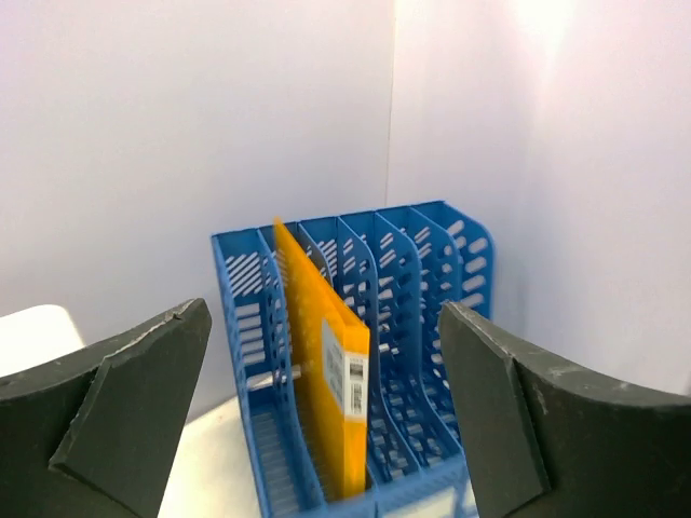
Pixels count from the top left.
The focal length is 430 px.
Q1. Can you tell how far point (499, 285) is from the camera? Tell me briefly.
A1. Around 642 millimeters.

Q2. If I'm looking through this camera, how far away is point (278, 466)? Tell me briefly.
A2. 514 millimeters or so.

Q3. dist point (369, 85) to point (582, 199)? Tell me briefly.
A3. Looks like 344 millimeters.

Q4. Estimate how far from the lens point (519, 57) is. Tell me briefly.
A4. Point (519, 57) sits about 523 millimeters away.

